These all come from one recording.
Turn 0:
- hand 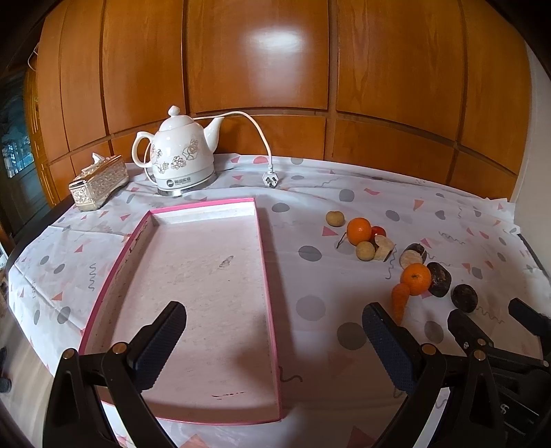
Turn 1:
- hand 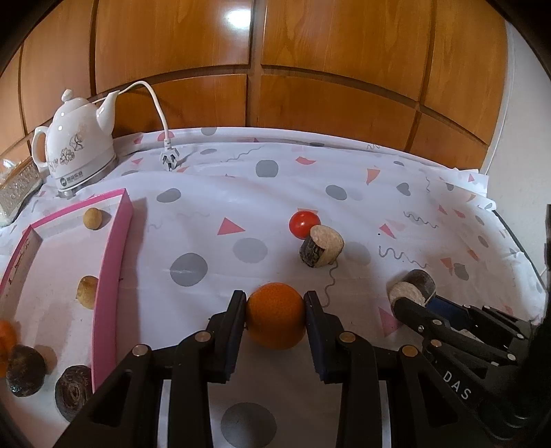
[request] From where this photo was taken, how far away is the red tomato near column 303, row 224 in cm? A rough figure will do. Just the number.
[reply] 19
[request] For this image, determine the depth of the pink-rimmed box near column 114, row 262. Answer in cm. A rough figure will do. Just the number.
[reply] 14
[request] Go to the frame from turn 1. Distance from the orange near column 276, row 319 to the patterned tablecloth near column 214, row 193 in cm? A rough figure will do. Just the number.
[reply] 18
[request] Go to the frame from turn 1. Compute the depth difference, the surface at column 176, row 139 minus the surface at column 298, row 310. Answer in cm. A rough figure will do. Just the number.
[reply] 24
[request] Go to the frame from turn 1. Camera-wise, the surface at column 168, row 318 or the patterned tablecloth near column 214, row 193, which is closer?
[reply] surface at column 168, row 318
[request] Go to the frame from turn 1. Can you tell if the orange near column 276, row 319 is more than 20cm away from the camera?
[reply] No
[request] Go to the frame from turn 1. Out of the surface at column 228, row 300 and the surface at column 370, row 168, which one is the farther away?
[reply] surface at column 370, row 168
